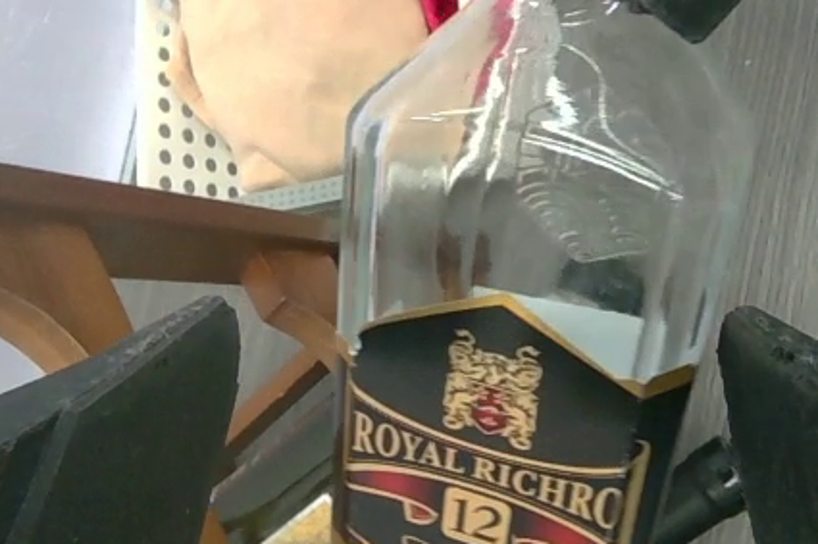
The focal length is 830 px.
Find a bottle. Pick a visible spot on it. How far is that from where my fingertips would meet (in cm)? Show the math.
Where the fingertips would meet: at (476, 320), depth ~ 14.9 cm
Bottle: at (549, 162), depth ~ 12.9 cm
Forward = object depth - fingertip depth = 12.9 - 14.9 = -2.0 cm
Right of the fingertips ~ 1.2 cm
Down from the fingertips ~ -2.7 cm
Total distance = sqrt(forward**2 + right**2 + down**2) = sqrt((-2.0)**2 + 1.2**2 + (-2.7)**2) = 3.6 cm
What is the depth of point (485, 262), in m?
0.132
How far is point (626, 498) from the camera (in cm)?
13.9
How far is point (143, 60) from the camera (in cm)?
45.8
